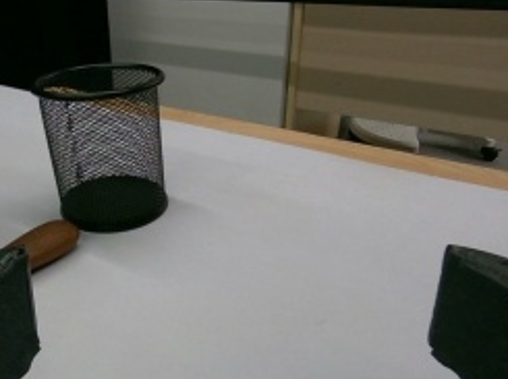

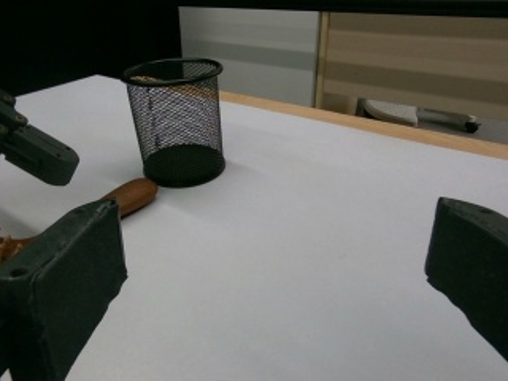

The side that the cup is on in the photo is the left.
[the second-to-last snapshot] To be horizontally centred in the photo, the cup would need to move right.
